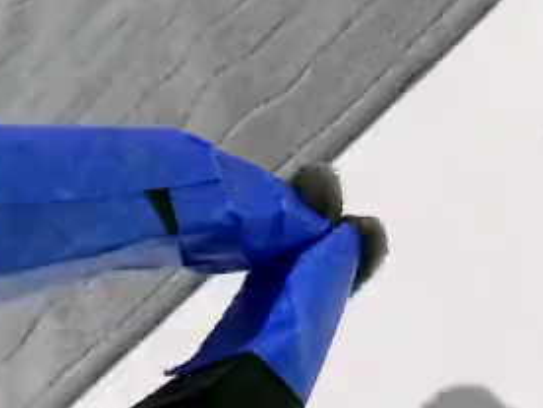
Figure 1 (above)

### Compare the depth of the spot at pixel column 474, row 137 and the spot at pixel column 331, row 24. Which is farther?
spot at pixel column 331, row 24

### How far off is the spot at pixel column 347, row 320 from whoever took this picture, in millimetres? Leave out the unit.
214

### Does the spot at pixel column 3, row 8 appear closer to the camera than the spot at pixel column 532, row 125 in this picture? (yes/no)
No

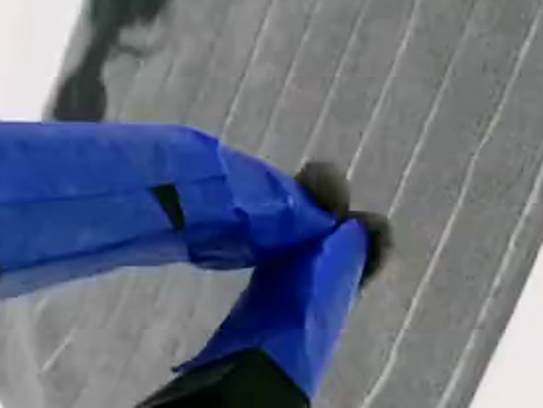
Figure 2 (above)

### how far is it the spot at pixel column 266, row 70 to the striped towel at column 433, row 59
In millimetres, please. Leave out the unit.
89

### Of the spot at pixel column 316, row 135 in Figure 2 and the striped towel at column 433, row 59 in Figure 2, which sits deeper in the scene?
spot at pixel column 316, row 135 in Figure 2

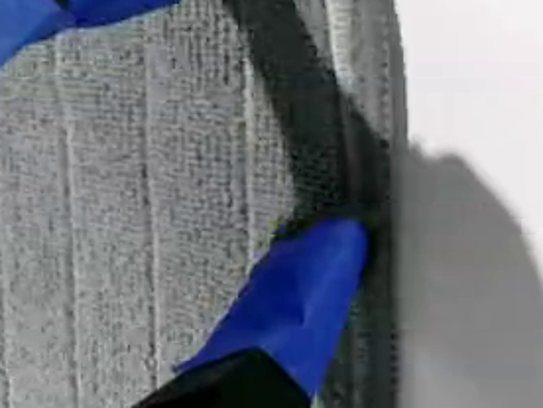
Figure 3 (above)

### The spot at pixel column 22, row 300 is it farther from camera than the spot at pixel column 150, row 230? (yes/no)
Yes

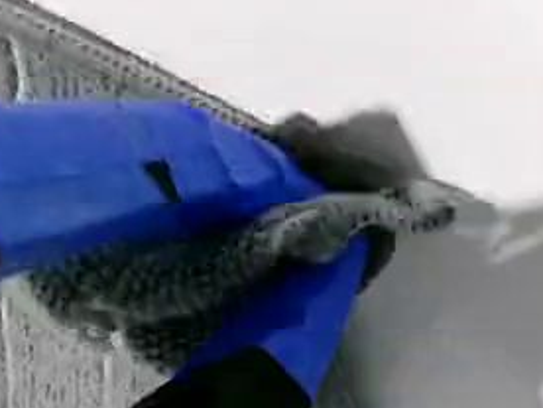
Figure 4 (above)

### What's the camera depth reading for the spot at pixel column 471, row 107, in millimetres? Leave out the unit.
128

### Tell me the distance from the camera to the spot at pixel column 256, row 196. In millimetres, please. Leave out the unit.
119

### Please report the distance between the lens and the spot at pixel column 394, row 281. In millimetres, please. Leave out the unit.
151

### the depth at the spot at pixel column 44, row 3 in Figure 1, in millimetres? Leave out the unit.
375

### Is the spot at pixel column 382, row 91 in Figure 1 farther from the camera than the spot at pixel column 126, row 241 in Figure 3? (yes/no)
Yes

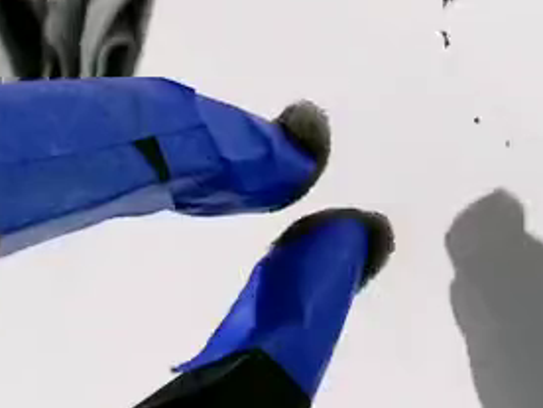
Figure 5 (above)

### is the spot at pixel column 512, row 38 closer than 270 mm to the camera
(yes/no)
Yes

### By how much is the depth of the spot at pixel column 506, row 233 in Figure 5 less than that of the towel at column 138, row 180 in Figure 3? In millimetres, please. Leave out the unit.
33

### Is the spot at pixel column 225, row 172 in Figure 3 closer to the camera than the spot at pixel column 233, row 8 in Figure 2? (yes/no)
Yes

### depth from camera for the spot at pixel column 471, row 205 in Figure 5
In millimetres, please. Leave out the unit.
153

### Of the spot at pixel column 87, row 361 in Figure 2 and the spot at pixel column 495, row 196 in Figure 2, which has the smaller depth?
spot at pixel column 495, row 196 in Figure 2

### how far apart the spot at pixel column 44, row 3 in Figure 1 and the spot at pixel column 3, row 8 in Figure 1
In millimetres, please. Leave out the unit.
31

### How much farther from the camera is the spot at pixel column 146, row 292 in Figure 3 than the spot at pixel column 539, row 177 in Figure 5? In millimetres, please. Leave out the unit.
39

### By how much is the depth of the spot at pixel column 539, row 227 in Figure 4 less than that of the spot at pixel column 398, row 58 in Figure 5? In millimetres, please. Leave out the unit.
46

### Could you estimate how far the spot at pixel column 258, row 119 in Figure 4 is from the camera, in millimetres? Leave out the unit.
148

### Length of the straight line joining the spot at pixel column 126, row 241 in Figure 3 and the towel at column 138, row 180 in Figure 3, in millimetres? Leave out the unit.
13

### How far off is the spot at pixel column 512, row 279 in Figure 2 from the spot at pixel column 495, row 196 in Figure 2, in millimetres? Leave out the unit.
25

